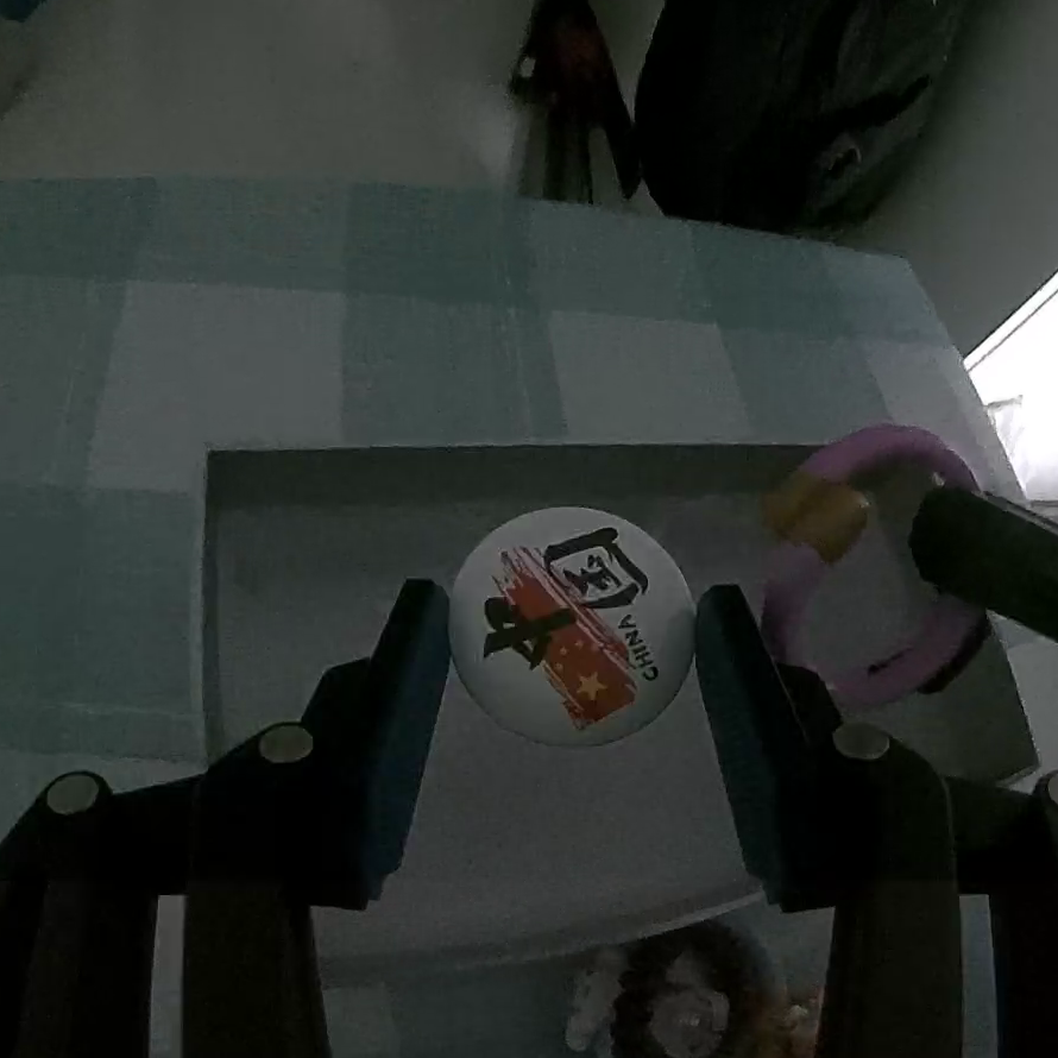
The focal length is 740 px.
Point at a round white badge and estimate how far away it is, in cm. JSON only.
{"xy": [574, 635], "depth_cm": 10.9}
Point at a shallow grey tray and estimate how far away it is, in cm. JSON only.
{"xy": [332, 566], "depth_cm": 16.1}
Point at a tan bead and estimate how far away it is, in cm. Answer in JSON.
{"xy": [816, 511], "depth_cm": 11.0}
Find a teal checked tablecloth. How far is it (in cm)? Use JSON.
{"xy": [95, 389], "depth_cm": 17.2}
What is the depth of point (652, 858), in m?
0.154
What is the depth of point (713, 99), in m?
0.446
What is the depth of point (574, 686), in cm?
10.6
